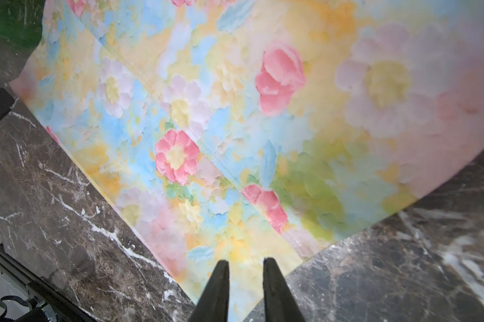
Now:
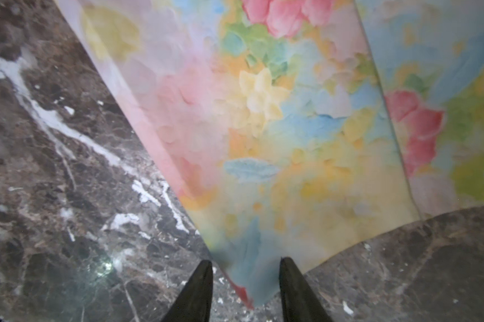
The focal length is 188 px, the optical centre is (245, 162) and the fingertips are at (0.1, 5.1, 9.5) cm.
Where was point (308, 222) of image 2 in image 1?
[240, 277]
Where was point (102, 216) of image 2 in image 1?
[160, 294]
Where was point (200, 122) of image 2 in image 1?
[171, 236]
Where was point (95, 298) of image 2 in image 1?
out of view
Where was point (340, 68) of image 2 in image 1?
[213, 188]
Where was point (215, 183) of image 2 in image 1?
[184, 266]
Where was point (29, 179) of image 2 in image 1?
[132, 281]
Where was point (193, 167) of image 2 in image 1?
[172, 261]
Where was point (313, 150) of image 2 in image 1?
[223, 233]
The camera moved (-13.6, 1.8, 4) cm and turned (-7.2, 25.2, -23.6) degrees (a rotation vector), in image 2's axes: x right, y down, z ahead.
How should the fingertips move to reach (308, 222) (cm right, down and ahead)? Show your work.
Same point in image 1: (240, 277)
Lens distortion: small
Without the rotation = (240, 277) rotated by (7.2, -25.2, 23.6) degrees = (108, 233)
Parallax in x = 108 − 308 = -200 px
Pixels from centre = 108 − 245 = -137 px
Depth = (focal length × move right − pixels from centre × move ahead) ÷ parallax = (188 × (-13.6) − (-137) × 4) ÷ (-200) = (-2556.8 − (-548)) ÷ (-200) = -2008.8 ÷ (-200) = 10.0 cm
Right of the camera ≈ 3.4 cm
Down from the camera ≈ 3.0 cm
Offset = (right, down, depth) − fingertips = (3.4, 3.0, 10.0) − (0.1, 5.1, 9.5) = (3.3, -2.1, 0.5) cm
Between the fingers? maybe
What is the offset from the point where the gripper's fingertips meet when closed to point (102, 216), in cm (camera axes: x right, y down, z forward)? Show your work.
Same point in image 1: (160, 294)
Lens distortion: small
Without the rotation = (160, 294) rotated by (7.2, -25.2, 23.6) degrees = (-28, 233)
Parallax in x = -28 − 102 = -130 px
Pixels from centre = -28 − 245 = -273 px
Depth = (focal length × move right − pixels from centre × move ahead) ÷ parallax = (188 × (-13.6) − (-273) × 4) ÷ (-130) = (-2556.8 − (-1092)) ÷ (-130) = -1464.8 ÷ (-130) = 11.3 cm
Right of the camera ≈ -8.6 cm
Down from the camera ≈ 3.0 cm
Offset = (right, down, depth) − fingertips = (-8.6, 3.0, 11.3) − (0.1, 5.1, 9.5) = (-8.7, -2.1, 1.8) cm
Between the fingers? no
